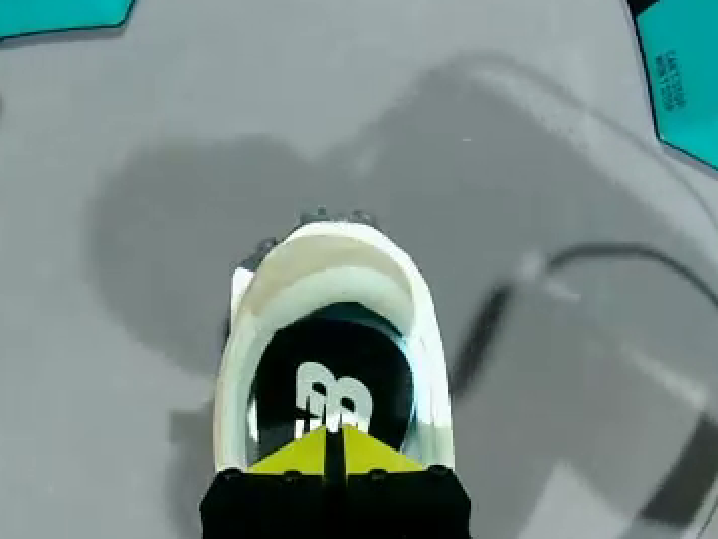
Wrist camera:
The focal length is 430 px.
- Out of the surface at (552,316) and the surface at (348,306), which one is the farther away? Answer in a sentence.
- It's the surface at (552,316).
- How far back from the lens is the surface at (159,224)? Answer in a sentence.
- I'd say 211 mm.
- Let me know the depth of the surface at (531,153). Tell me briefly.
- Around 248 mm.
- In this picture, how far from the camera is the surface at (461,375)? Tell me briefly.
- 232 mm, roughly.
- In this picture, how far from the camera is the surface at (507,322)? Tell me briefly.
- Depth: 238 mm.
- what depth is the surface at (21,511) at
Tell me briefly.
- Roughly 179 mm.
